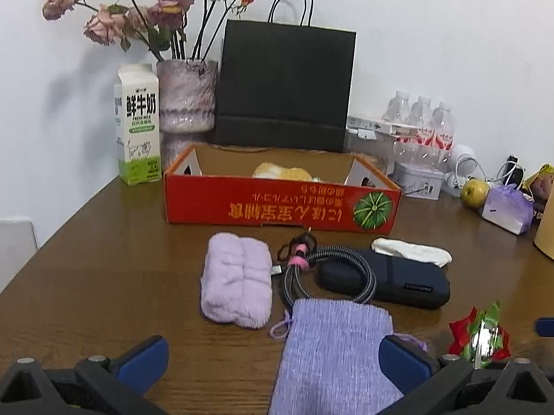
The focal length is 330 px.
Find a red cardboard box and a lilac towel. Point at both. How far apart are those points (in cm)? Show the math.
Red cardboard box: pixel (210, 186), depth ≈ 41.6 cm
Lilac towel: pixel (237, 294), depth ≈ 26.1 cm
Gap across the image ≈ 13.2 cm
Depth gap = 41.6 - 26.1 = 15.5 cm
Straight-line distance = sqrt(gap across the image^2 + depth gap^2) = sqrt(13.2^2 + 15.5^2) = 20.4 cm
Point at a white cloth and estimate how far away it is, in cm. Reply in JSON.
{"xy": [429, 252], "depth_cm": 39.6}
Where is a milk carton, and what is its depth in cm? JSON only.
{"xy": [136, 87], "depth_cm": 50.1}
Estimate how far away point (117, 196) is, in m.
0.530
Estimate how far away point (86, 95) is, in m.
0.629
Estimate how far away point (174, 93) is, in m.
0.545
